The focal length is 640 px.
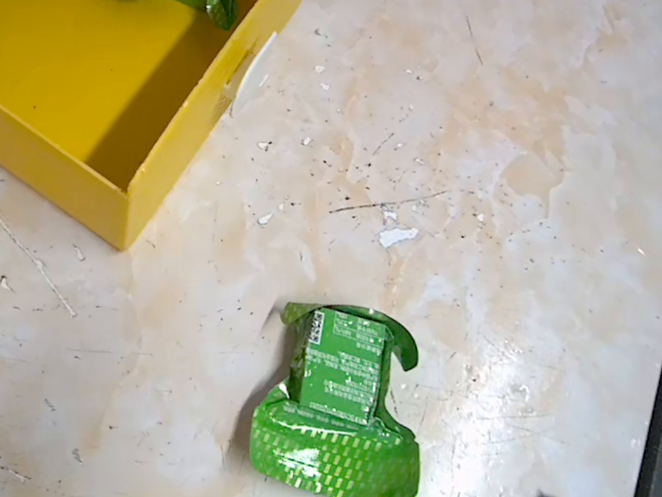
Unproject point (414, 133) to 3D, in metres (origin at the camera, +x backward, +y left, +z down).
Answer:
(-0.358, -0.042, -0.060)

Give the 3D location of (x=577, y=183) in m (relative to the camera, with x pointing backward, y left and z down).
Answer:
(-0.377, -0.127, -0.035)

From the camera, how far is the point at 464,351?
1.044 feet

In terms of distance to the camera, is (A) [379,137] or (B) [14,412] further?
(A) [379,137]

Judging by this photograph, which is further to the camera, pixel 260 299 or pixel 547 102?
pixel 547 102

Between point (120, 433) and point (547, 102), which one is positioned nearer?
point (120, 433)

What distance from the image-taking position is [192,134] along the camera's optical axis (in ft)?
0.909

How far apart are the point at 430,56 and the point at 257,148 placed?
0.406 ft

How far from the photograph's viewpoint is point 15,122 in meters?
0.224

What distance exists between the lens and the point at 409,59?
37.8 cm

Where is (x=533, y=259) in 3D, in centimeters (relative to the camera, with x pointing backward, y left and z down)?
(-35.0, -9.6, 0.3)

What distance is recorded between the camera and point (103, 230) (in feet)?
0.880

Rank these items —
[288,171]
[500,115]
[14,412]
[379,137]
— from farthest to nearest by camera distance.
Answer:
1. [500,115]
2. [379,137]
3. [288,171]
4. [14,412]

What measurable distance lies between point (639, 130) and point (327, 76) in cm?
18.3

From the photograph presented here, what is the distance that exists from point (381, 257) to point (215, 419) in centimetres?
11.0

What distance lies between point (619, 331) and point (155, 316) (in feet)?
0.734

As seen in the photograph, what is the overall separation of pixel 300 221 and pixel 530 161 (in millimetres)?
137

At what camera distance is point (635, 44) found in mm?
435

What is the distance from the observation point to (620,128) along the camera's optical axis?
402 millimetres

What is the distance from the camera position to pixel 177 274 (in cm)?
28.7

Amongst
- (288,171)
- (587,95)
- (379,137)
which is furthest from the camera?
(587,95)

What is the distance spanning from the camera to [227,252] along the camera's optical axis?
29.9 cm

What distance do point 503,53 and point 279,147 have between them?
15.7cm
